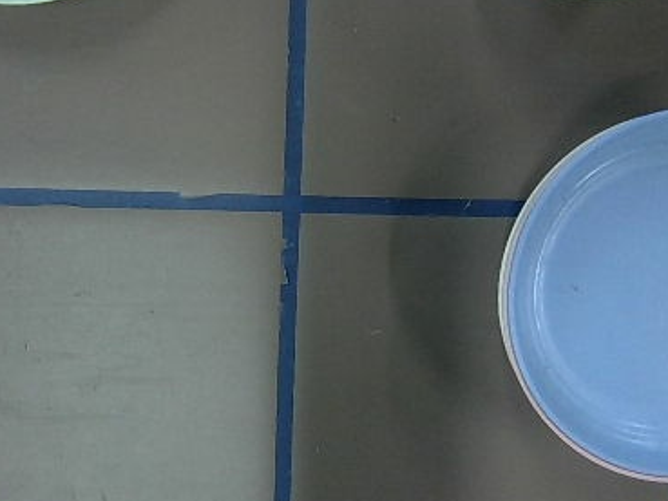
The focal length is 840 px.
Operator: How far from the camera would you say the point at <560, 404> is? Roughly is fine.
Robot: 0.49 meters
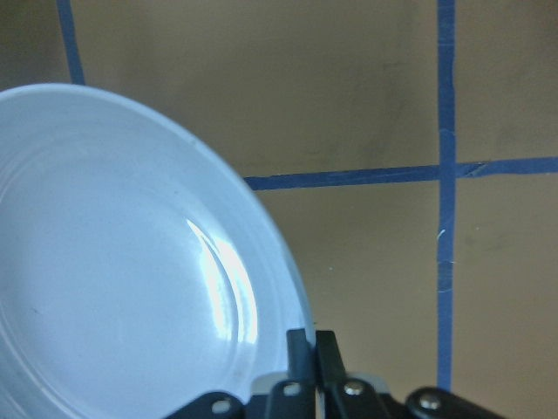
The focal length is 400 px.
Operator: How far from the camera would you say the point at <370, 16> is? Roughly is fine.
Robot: 0.24 meters
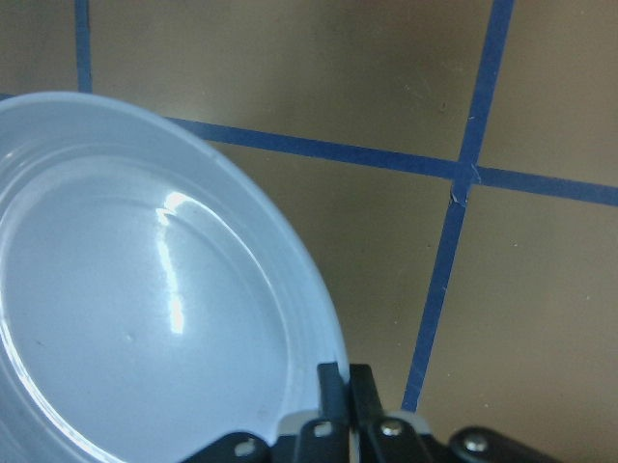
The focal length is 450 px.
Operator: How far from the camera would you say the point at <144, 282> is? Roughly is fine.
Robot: 0.20 meters
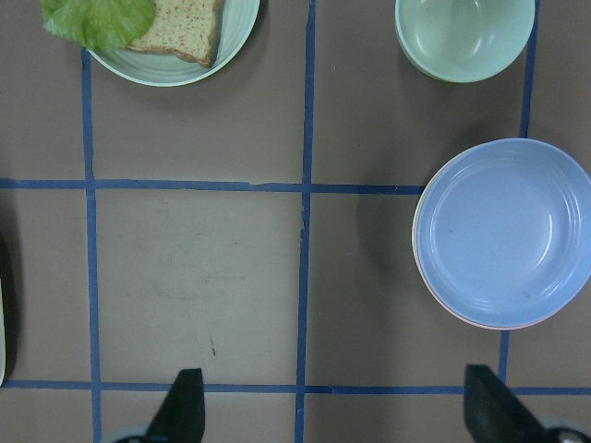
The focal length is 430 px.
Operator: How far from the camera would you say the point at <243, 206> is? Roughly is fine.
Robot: 0.49 meters
